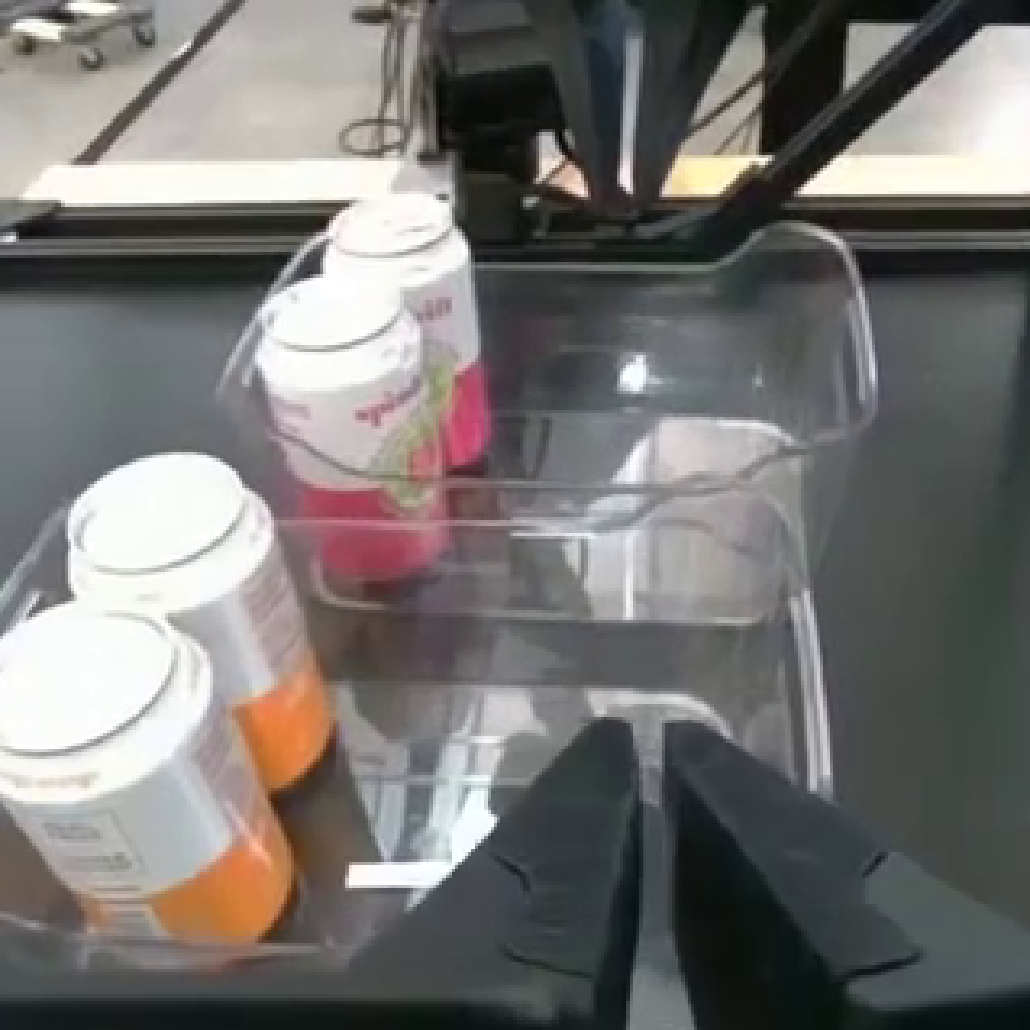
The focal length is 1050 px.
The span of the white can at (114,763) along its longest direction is 113mm.
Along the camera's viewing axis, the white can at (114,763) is 278mm out.
